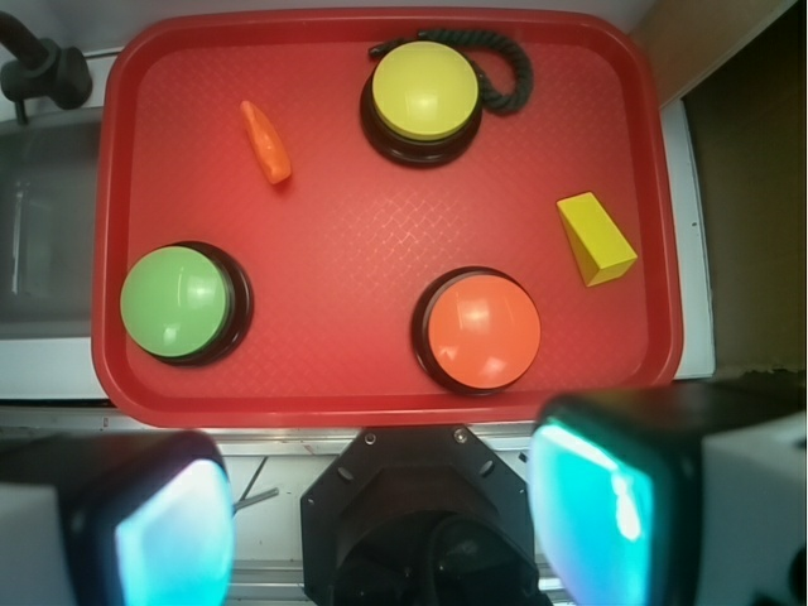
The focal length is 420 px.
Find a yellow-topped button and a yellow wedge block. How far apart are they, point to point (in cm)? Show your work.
Yellow-topped button: pixel (424, 95), depth ≈ 28.7 cm
Yellow wedge block: pixel (595, 239), depth ≈ 29.7 cm
Offset across the image ≈ 15.9 cm
Depth offset = 29.7 - 28.7 = 1.0 cm
Distance = √(offset across the image² + depth offset²) = √(15.9² + 1.0²) = 15.9 cm
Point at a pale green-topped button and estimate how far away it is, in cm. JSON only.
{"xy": [181, 304], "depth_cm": 26.1}
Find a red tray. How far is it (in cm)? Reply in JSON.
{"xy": [341, 380], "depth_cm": 30.1}
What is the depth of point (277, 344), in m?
0.302
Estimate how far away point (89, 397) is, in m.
0.303
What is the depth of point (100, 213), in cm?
29.3
